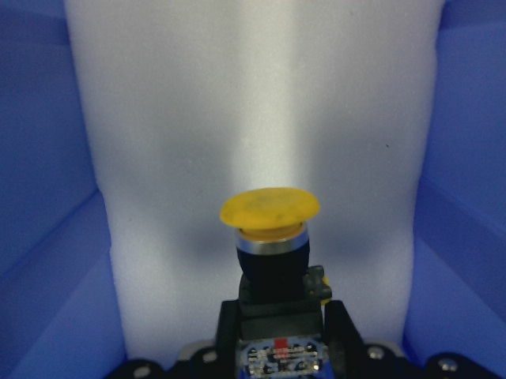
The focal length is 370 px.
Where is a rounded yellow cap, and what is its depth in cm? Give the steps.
Location: (266, 209)
Edge pixels: (219, 215), (318, 203)
Apparent size = √((318 − 219)² + (215 − 203)²) = 100 px
True size ≈ 4.1 cm
Distance from the camera = focal length × true size ÷ apparent size = 370 × 4.1 ÷ 100 = 15.2 cm
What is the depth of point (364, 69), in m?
0.18
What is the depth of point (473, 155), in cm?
15.8
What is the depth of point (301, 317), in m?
0.14
